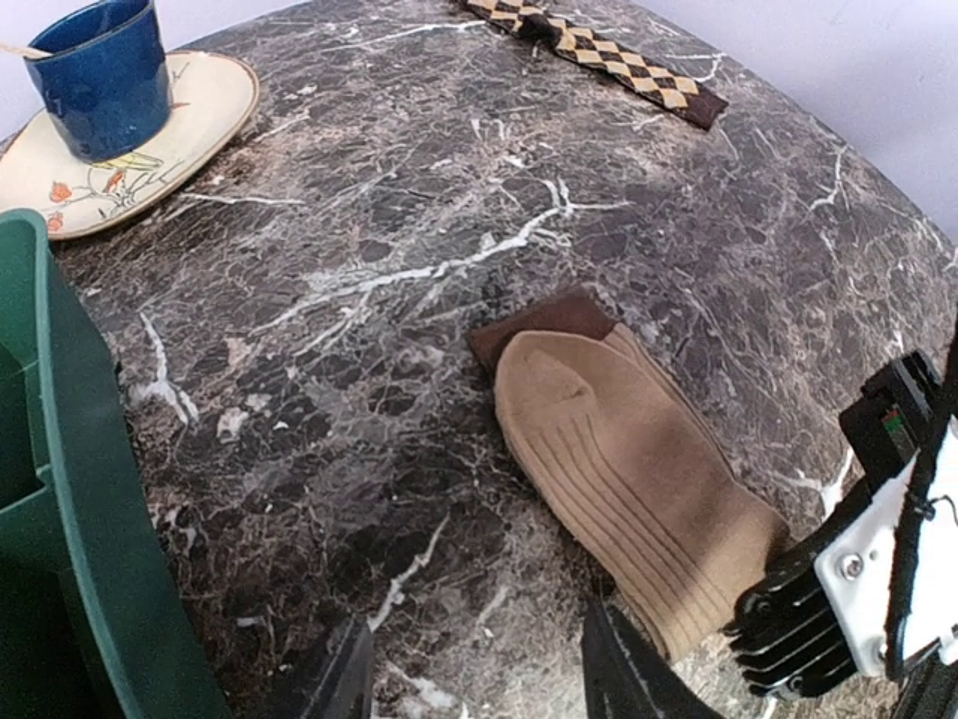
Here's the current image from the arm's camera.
[request] The ribbed tan fabric at [623, 460]: how far in front of the fingers, along the direction the hand points, in cm?
[reply] 10.8 cm
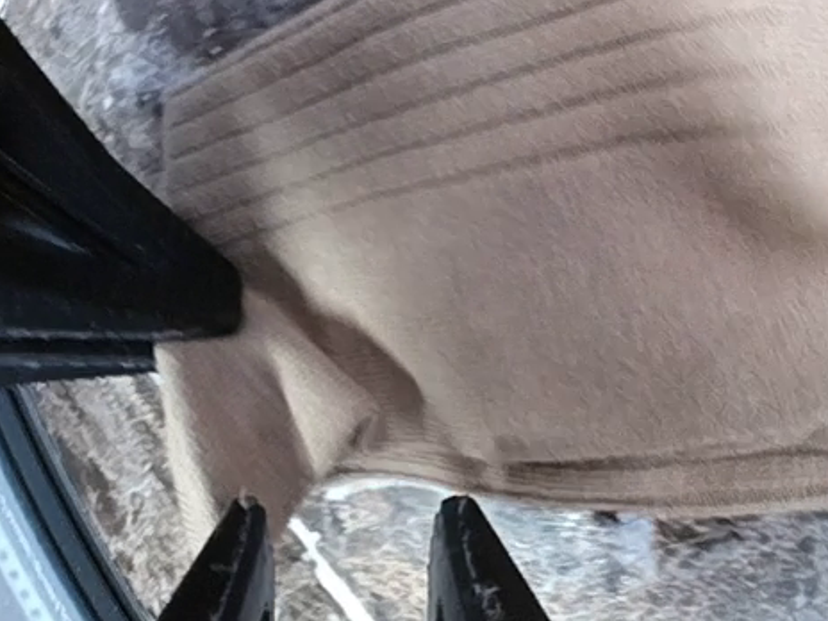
[request] The ribbed tan fabric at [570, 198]: how far in front of the fingers, along the direction the hand points, in cm?
[reply] 2.8 cm
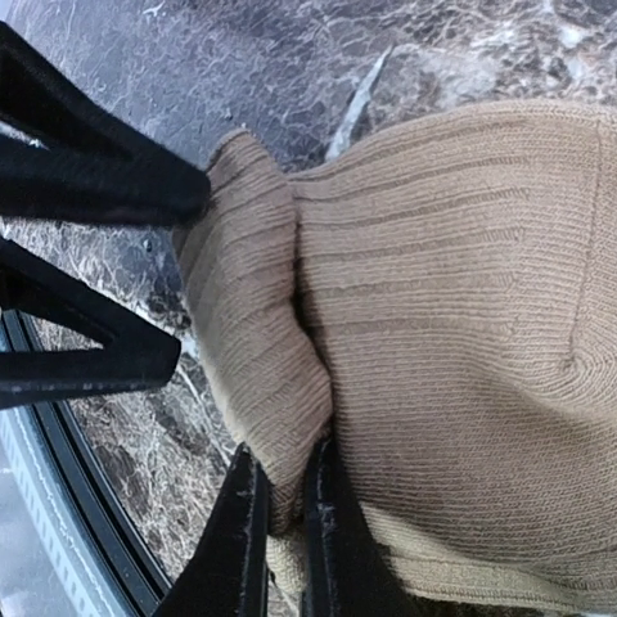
[request] The ribbed tan fabric at [494, 260]: how far in front of the fingers, along the direction the hand points, in cm?
[reply] 1.1 cm
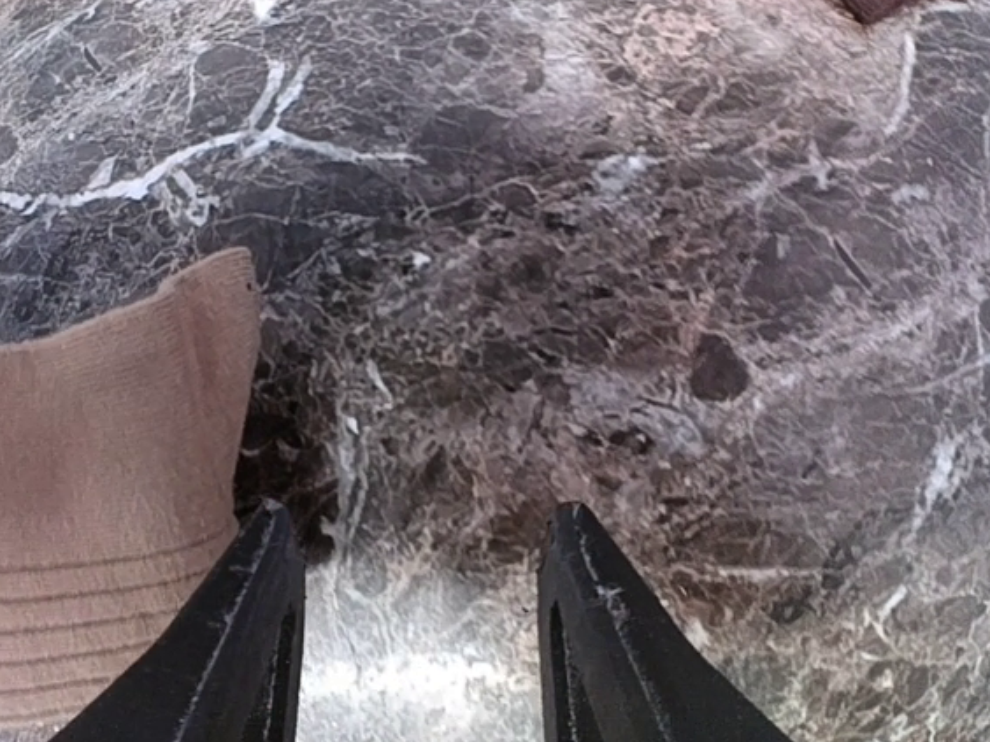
[request] The ribbed tan fabric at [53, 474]: how far in front of the fingers, along the direction the hand points, in cm?
[reply] 2.1 cm
